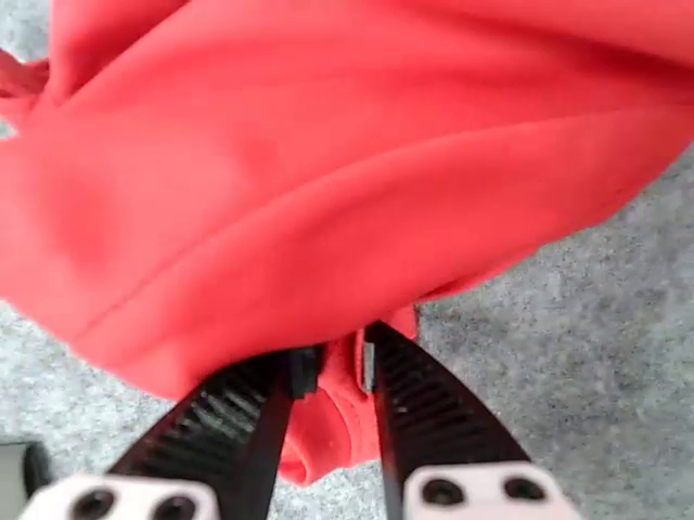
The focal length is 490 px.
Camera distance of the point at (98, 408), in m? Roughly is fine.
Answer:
0.18 m.
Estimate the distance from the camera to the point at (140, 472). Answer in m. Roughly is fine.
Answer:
0.08 m, roughly.
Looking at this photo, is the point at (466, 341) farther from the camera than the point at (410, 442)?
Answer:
yes
